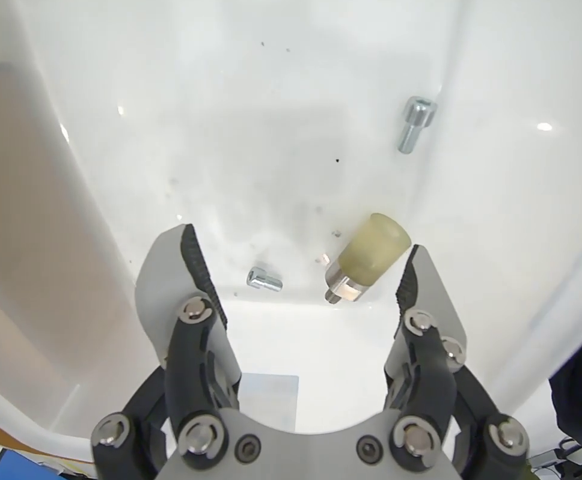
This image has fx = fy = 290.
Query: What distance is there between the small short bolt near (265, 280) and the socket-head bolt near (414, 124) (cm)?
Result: approx 12.0 centimeters
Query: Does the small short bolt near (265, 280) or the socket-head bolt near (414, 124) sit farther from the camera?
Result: I'd go with the small short bolt.
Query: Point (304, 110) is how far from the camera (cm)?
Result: Roughly 12.6 centimeters.
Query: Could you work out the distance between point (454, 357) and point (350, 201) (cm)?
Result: Around 8.8 centimeters, point to point.
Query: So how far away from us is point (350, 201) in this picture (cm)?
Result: Approximately 14.8 centimeters.
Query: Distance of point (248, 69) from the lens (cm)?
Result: About 12.0 centimeters.
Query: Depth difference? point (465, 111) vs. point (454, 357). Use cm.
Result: 3.6 centimeters.
